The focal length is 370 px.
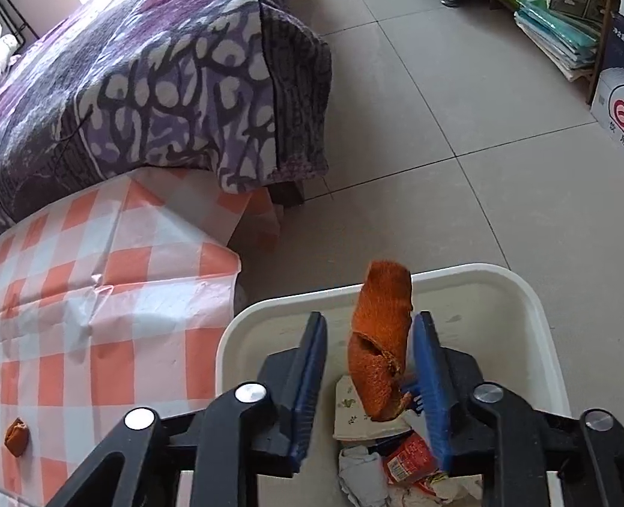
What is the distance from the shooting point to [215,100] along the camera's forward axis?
0.38m

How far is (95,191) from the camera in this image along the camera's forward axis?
431mm

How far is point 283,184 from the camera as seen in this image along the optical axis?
592 millimetres

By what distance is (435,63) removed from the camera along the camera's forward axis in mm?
739

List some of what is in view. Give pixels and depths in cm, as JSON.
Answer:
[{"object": "curled orange peel", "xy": [380, 321], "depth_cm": 11.1}, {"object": "red wrapper", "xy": [408, 459], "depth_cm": 35.4}, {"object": "white bin", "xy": [492, 274], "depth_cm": 22.1}]

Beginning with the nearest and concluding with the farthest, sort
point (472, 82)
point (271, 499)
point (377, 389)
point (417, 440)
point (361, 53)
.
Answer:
point (377, 389)
point (271, 499)
point (417, 440)
point (472, 82)
point (361, 53)

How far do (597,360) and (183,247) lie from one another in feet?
1.72

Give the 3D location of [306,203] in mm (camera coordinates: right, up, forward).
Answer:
(-10, 87, 644)

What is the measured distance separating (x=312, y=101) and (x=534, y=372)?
41.3 centimetres

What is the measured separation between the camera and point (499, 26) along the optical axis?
0.75 m

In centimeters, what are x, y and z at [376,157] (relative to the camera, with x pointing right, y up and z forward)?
(11.5, 17.4, 64.7)

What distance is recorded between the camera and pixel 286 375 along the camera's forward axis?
0.298 feet

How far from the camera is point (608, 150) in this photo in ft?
1.63

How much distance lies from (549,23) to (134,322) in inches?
32.36

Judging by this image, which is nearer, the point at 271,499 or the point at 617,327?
the point at 271,499

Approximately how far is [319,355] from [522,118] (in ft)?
2.27

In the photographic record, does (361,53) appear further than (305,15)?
No

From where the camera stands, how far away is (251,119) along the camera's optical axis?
1.344ft
